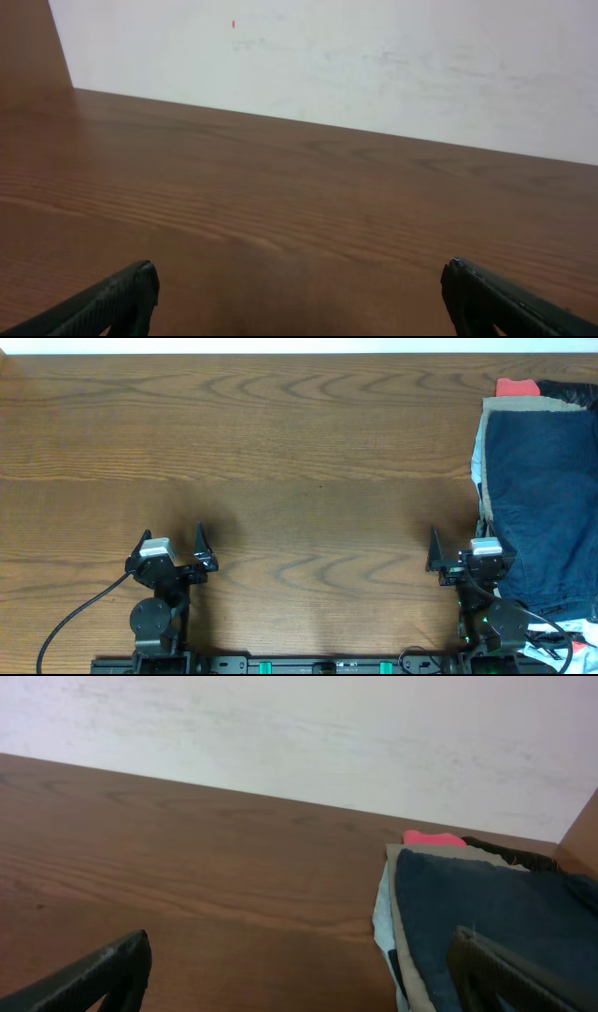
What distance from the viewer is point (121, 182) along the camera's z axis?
1.277 ft

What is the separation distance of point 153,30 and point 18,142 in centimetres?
28.7

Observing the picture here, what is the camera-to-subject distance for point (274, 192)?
40.4cm

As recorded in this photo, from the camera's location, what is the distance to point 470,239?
0.368 meters

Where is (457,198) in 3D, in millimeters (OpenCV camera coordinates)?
(229, 43, 441)

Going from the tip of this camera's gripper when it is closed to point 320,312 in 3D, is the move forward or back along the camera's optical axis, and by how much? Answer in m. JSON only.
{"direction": "forward", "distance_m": 0.170}

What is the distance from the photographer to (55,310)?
2.51 inches

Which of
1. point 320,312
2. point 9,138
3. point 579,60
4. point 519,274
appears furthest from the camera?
point 579,60

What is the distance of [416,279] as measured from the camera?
12.06 inches

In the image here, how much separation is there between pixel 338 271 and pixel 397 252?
0.076 m

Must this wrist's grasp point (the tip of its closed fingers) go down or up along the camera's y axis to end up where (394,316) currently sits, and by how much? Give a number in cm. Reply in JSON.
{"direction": "down", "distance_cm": 9.8}

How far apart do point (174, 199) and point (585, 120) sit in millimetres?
704

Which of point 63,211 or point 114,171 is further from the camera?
point 114,171

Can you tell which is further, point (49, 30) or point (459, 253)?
point (49, 30)

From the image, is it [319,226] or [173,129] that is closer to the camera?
[319,226]

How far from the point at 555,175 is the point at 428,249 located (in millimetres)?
370

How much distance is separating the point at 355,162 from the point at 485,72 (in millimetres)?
281

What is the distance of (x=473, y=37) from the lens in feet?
1.638

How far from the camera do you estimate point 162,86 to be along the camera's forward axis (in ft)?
2.016

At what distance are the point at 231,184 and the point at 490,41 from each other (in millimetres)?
480

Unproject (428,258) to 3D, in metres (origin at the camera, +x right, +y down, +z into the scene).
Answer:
(0.140, 0.099, 0.333)

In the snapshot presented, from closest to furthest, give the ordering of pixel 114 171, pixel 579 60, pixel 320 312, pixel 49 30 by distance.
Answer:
pixel 320 312 → pixel 114 171 → pixel 579 60 → pixel 49 30

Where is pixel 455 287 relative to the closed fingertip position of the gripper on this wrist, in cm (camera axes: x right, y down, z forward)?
(4.6, 0.1, -0.7)

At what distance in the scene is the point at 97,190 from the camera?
0.370m

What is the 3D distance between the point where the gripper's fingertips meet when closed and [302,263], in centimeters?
22.3

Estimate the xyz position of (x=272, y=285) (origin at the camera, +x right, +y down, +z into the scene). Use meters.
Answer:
(-0.027, 0.109, 0.284)

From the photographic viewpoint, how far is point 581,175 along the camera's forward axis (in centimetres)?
54.5
